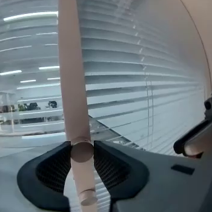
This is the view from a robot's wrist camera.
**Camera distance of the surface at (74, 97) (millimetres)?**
around 100 mm

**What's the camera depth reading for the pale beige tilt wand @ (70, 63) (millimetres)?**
around 94 mm

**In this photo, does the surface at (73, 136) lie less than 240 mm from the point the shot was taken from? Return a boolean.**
true

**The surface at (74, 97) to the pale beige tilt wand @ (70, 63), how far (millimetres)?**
around 41 mm

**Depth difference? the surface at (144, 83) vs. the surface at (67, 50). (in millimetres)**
around 107 mm

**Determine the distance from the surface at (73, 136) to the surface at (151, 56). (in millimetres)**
around 237 mm

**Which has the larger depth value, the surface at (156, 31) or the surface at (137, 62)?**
the surface at (156, 31)

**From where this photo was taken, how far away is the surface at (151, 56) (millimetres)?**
around 203 mm

